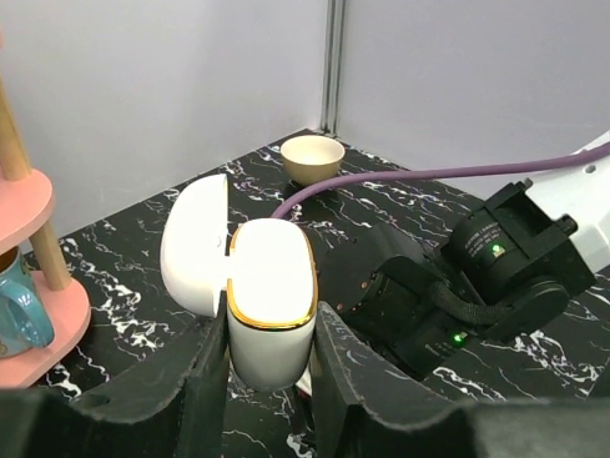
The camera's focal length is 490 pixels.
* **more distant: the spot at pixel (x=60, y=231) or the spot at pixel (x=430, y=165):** The spot at pixel (x=430, y=165).
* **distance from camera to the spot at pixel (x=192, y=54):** 80.4 centimetres.
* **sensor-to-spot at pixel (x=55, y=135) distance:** 68.4 centimetres.
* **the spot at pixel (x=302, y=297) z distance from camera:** 11.9 centimetres.
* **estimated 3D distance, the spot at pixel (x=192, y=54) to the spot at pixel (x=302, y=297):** 77.3 centimetres.
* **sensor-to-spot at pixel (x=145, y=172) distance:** 83.3 centimetres.
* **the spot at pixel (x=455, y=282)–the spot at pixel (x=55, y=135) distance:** 60.4 centimetres.
